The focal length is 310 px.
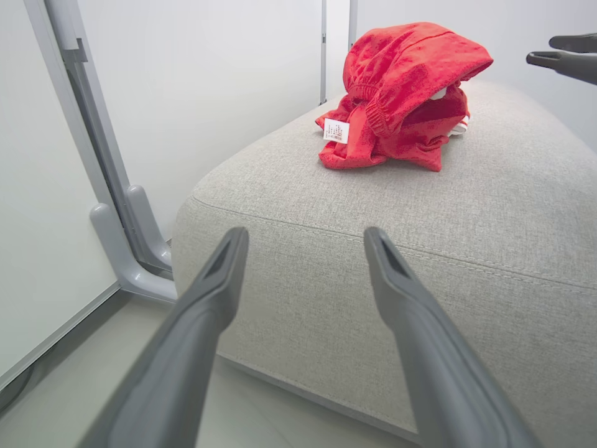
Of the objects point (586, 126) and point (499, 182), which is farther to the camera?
point (586, 126)

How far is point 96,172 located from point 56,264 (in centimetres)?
16.5

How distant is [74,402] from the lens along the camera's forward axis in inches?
19.54

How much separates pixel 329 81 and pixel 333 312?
137.2cm

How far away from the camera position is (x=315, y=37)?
125.1 cm

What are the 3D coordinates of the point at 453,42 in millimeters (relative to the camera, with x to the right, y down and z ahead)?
(146, -172, 268)

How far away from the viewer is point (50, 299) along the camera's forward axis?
0.503 meters

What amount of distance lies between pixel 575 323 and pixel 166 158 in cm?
71.3

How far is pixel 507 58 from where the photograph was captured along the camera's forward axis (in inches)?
41.13

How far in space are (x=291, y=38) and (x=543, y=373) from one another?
1174 mm

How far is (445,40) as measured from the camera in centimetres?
27.0

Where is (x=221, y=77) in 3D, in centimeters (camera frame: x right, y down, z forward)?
(-19.8, -37.8, 77.6)

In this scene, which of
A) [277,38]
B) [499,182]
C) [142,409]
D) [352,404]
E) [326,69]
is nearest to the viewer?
[142,409]

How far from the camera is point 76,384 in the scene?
52.2cm

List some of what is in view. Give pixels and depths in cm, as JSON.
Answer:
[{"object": "red clothing", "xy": [402, 93], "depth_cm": 27.1}, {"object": "grey seat", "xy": [508, 205], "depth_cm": 26.5}]

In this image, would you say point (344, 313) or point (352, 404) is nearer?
point (344, 313)

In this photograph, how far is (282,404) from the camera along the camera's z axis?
0.479m

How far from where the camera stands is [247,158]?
1.358 ft
